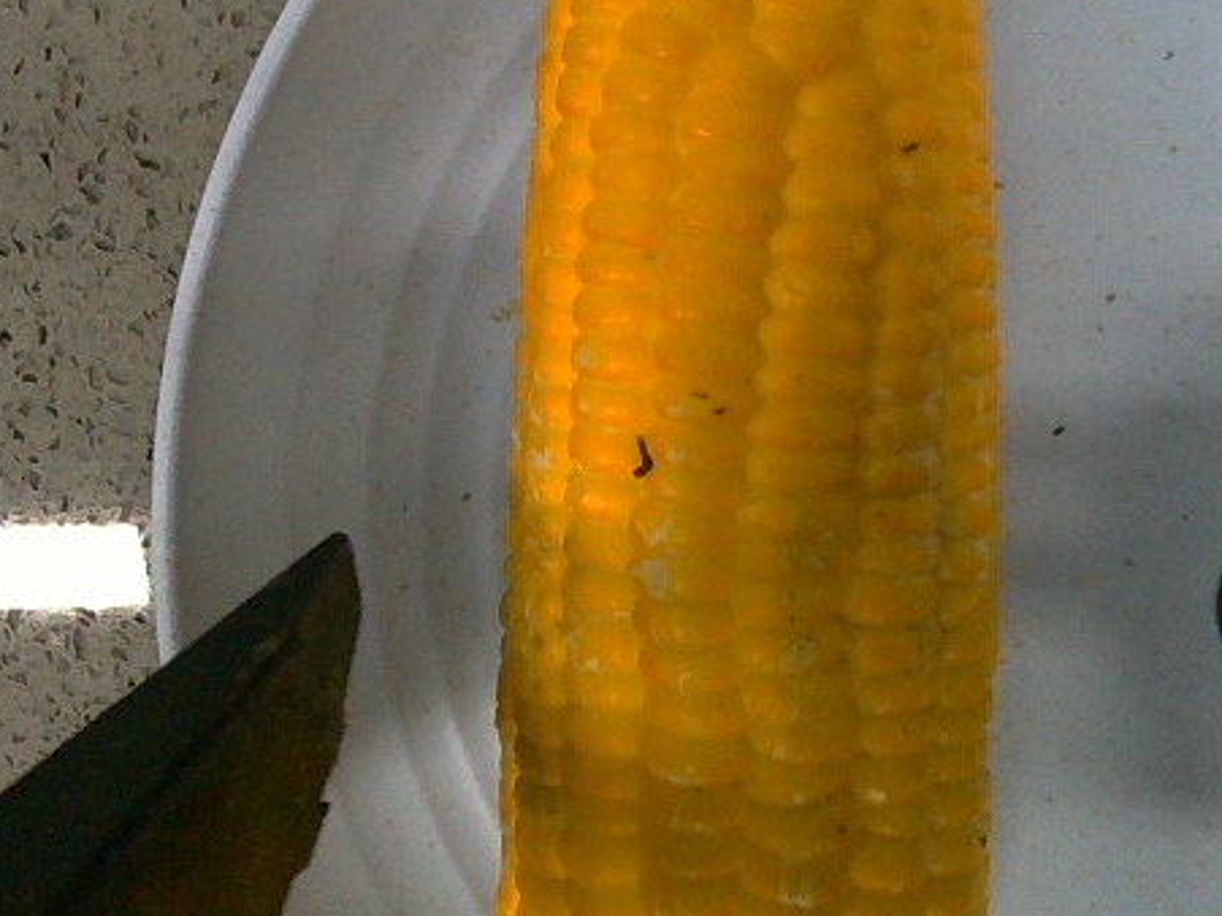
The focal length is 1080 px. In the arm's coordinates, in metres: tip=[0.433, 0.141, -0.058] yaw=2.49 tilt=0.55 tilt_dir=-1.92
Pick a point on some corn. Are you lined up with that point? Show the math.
Corn: at (751, 597)
Spot straight below the gripper: (763, 561)
Gap right in the picture ≈ 0.001 m
Gap up in the picture ≈ 0.001 m
Picture right, in the arm's axes = (cos(yaw), sin(yaw)) = (cos(2.49), sin(2.49)) = (-0.795, 0.606)
Picture up, in the arm's axes = (-sin(yaw), cos(yaw)) = (-0.606, -0.795)
Move = gap right × picture right + gap up × picture up = 0.001 × (-0.795, 0.606) + 0.001 × (-0.606, -0.795) = (-0.001, 0.000) m
New position = tip + move = (0.433, 0.141) + (-0.001, 0.000) = (0.432, 0.141) m
Distance to move = √((-0.001)² + 0.000²) = 0.001 m
Lined up (within 0.02 m)? 0.001 < 0.02, so yes
